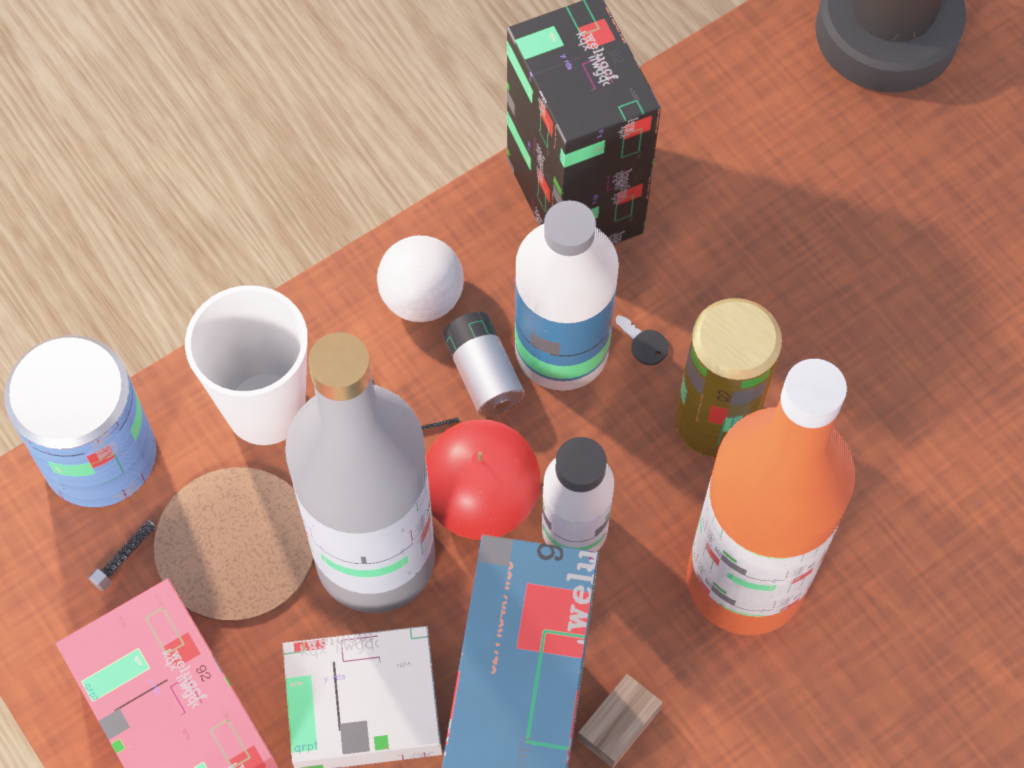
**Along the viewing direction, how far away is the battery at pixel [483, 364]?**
roughly 1.27 m

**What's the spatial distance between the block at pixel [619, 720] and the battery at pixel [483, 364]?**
roughly 0.24 m

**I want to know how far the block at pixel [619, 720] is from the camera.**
roughly 1.19 m

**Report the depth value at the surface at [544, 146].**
roughly 1.24 m

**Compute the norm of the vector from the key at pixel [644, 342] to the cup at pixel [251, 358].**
roughly 0.26 m

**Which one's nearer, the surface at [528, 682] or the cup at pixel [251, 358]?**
the surface at [528, 682]

